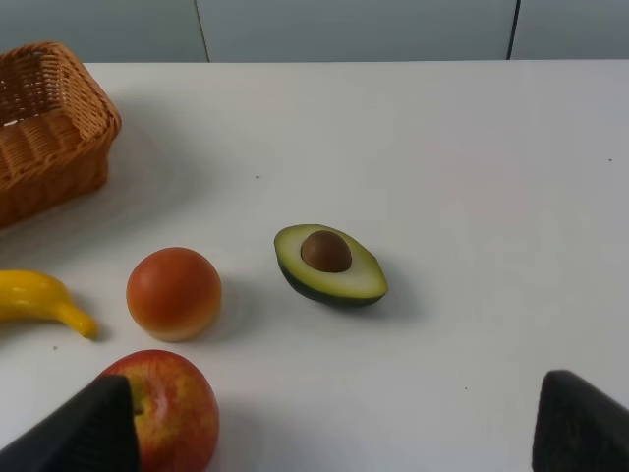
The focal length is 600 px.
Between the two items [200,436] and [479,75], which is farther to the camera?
[479,75]

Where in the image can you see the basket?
[59, 147]

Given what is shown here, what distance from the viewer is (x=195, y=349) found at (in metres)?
0.438

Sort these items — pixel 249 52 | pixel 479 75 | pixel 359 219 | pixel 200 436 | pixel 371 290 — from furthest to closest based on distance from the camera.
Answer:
pixel 249 52, pixel 479 75, pixel 359 219, pixel 371 290, pixel 200 436

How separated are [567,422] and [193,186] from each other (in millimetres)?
482

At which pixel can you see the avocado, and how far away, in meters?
(329, 264), 0.424 meters

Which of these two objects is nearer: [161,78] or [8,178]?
[8,178]

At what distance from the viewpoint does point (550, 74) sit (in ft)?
2.093

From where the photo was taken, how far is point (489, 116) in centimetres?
59.8

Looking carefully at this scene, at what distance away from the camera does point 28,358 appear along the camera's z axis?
0.442m

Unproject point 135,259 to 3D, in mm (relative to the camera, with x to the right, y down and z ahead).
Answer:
(-151, 18, 500)

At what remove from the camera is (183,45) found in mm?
820

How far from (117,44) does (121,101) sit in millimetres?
241

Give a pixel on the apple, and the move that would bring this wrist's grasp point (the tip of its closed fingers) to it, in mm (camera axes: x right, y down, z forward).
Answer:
(172, 407), offset (-80, 61, 203)

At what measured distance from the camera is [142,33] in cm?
81.7

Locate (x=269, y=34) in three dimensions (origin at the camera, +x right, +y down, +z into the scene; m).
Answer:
(-0.061, -0.262, 0.781)

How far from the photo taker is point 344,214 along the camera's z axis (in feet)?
1.713

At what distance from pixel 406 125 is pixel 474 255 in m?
0.170

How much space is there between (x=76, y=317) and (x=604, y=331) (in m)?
0.383

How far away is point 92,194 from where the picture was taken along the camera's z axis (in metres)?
0.551
